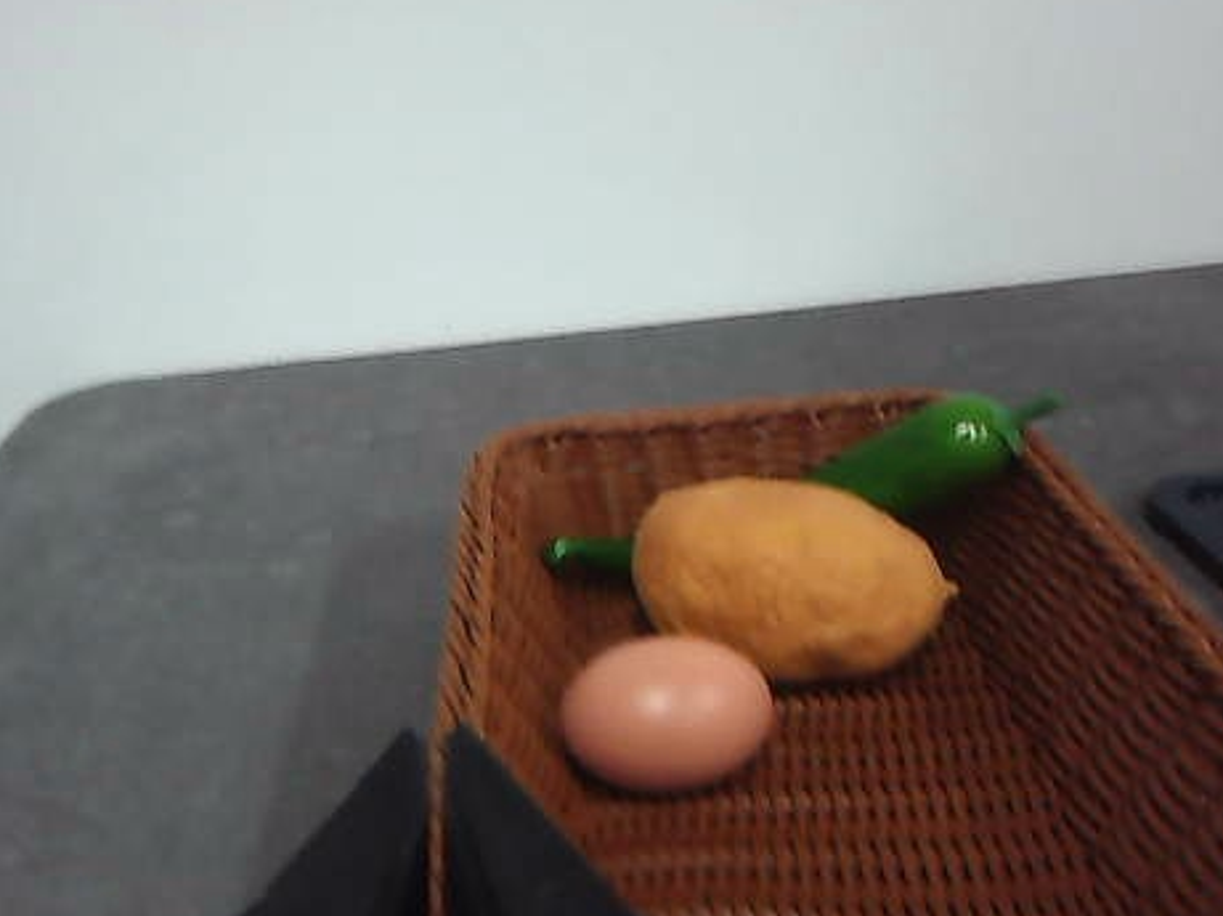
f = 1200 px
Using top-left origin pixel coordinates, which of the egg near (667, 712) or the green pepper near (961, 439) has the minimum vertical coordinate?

The green pepper.

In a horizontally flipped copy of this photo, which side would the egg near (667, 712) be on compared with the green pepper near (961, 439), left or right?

Right.

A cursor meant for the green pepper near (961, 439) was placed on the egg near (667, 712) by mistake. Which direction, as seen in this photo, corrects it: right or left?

Right.

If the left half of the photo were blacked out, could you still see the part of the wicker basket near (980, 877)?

Yes.

